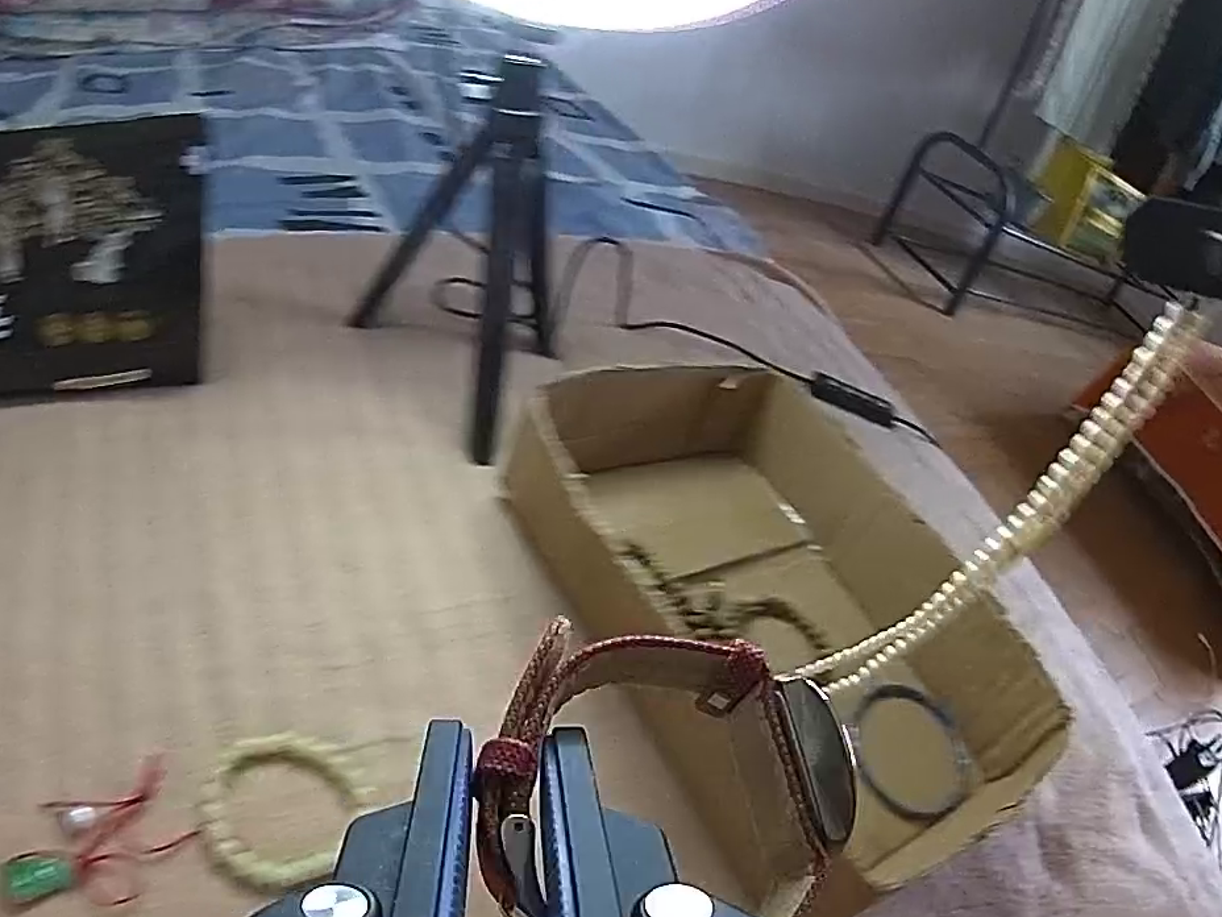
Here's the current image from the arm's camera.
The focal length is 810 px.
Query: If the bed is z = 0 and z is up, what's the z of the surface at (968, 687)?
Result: 2.8 cm
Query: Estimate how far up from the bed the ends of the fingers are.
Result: 15.2 cm
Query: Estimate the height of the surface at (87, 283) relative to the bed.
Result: 6.5 cm
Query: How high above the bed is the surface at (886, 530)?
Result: 4.6 cm
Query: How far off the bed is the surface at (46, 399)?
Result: 0.0 cm
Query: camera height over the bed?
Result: 26.8 cm
